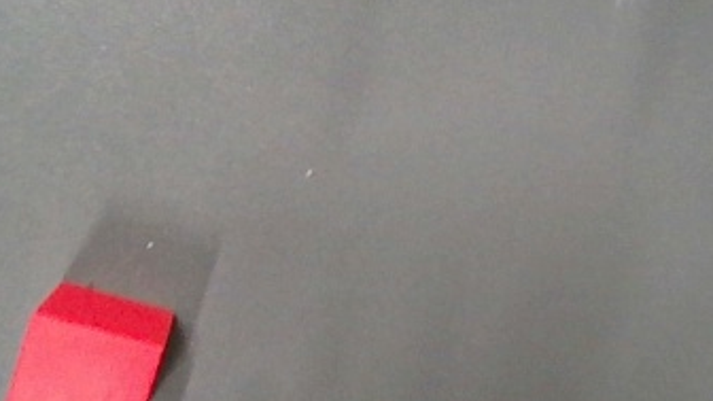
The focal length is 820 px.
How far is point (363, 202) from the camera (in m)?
0.250
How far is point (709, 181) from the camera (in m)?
0.266
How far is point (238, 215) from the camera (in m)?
0.244
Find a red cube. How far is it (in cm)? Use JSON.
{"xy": [94, 346], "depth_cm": 21.3}
